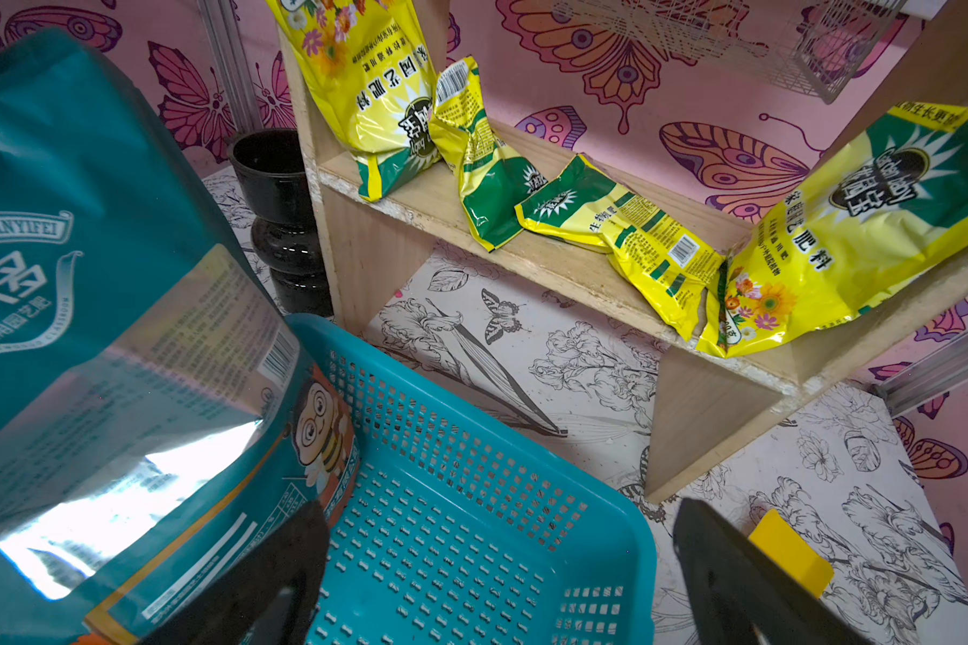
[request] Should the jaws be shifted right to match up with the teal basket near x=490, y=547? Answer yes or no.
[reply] no
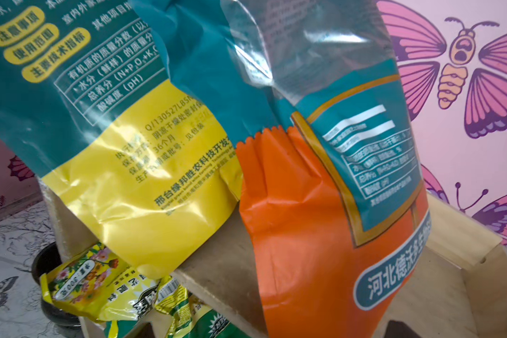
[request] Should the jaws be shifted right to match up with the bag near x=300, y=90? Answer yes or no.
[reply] yes
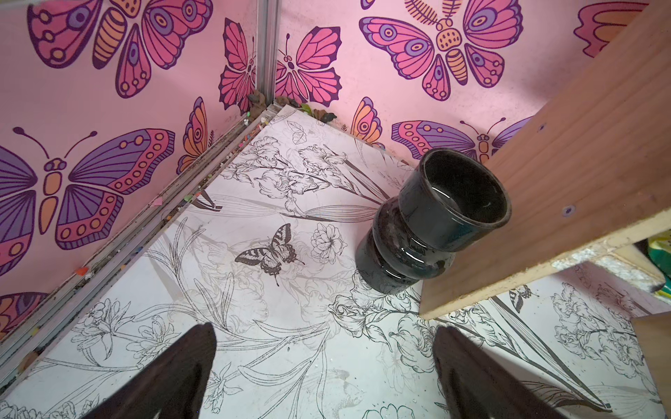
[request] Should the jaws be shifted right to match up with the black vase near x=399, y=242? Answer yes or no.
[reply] yes
